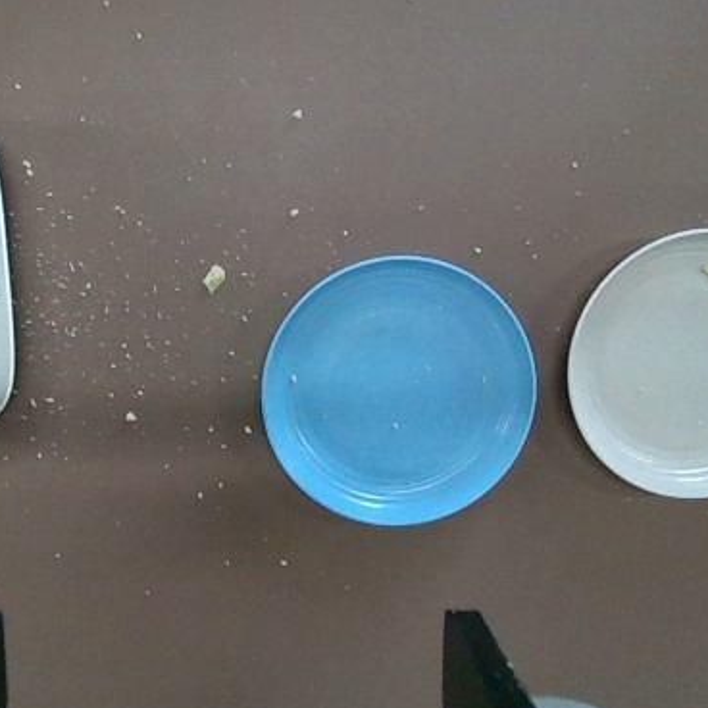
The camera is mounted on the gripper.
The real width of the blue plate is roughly 19.8 centimeters.
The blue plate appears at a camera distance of 55.2 centimeters.
